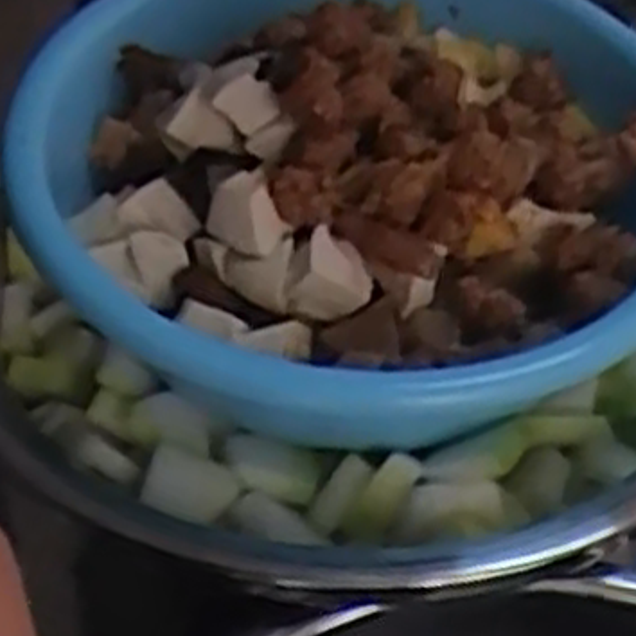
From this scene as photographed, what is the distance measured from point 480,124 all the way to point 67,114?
22.4cm

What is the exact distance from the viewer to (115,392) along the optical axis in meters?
0.64

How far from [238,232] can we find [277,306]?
0.120 ft

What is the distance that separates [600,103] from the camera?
2.333ft

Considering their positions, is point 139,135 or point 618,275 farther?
point 139,135

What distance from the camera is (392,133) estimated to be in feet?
1.96

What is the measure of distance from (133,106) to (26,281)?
107mm

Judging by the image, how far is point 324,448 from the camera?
616 mm

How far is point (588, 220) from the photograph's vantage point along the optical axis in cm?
63.0

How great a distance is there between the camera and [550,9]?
709 millimetres

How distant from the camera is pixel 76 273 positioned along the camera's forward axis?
571 mm

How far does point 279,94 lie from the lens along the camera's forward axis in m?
0.59

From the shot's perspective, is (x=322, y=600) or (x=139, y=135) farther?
(x=139, y=135)

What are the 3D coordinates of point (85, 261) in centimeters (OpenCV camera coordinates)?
(-10.0, -2.4, 57.6)

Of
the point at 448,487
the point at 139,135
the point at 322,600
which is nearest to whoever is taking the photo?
the point at 322,600

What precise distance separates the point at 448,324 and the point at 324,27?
0.487 ft

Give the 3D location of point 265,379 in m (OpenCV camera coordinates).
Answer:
(-0.022, 0.026, 0.547)

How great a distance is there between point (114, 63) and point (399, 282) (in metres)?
0.22

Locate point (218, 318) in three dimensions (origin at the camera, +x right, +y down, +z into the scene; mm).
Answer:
(-43, 1, 573)

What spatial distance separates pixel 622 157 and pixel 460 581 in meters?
0.25

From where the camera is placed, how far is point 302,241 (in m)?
0.59

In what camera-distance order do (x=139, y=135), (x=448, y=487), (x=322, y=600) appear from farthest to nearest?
(x=139, y=135), (x=448, y=487), (x=322, y=600)
